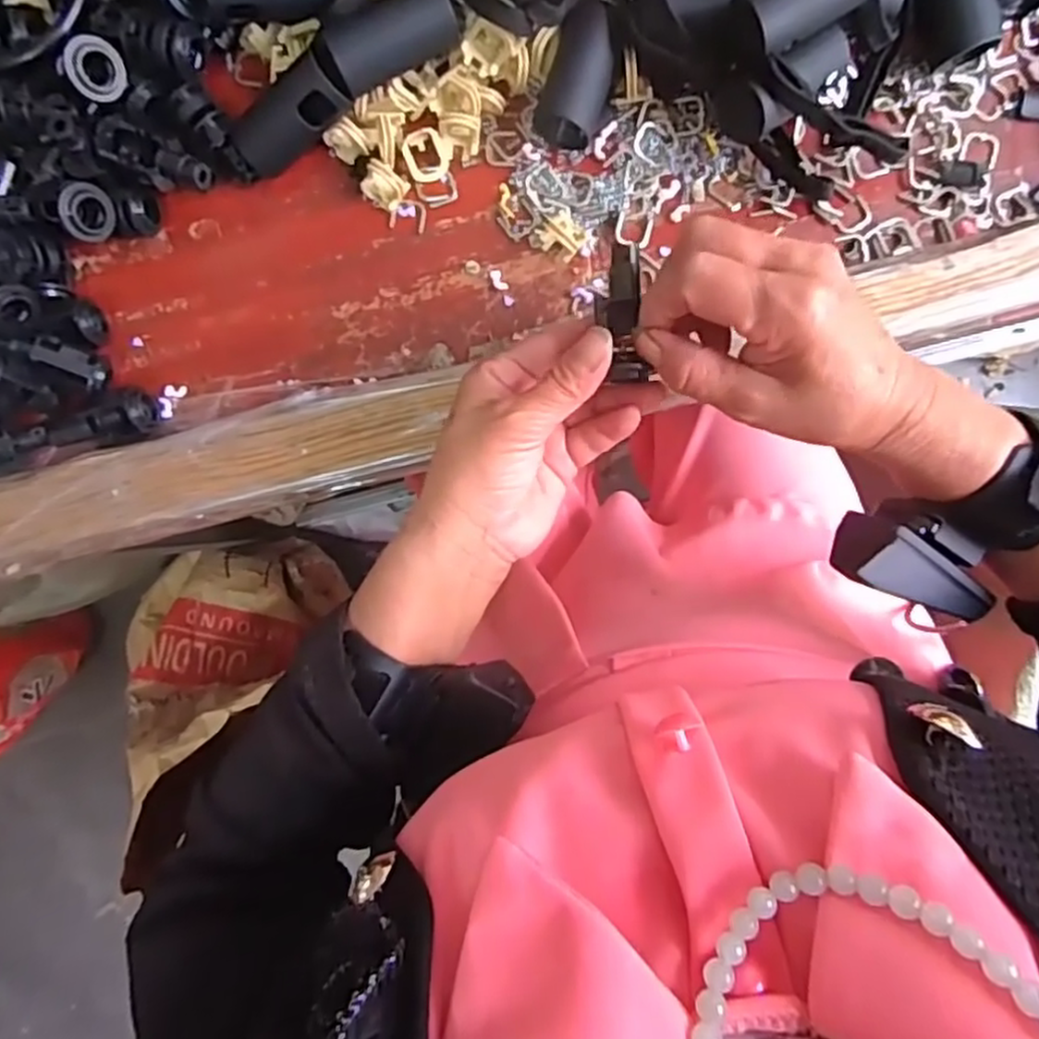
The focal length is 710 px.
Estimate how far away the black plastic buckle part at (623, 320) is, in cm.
29.0
